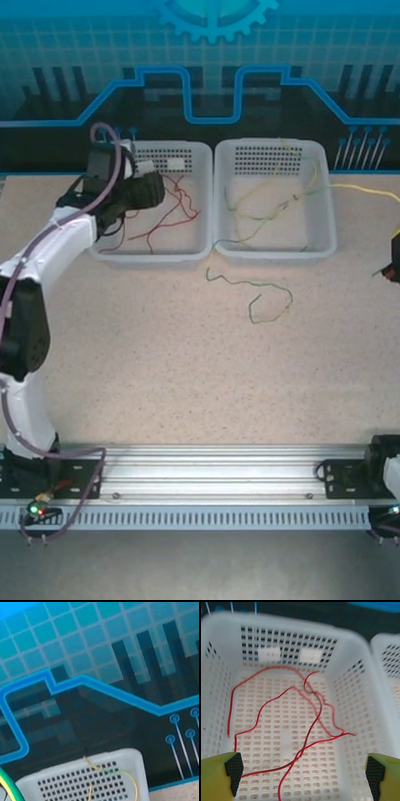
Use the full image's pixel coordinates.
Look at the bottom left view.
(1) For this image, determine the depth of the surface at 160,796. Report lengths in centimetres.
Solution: Somewhere near 64.7 centimetres.
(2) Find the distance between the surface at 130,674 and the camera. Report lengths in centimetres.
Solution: Roughly 59.9 centimetres.
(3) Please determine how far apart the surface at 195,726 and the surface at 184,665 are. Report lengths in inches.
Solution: Close to 4.6 inches.
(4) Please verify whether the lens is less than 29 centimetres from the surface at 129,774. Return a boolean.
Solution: False
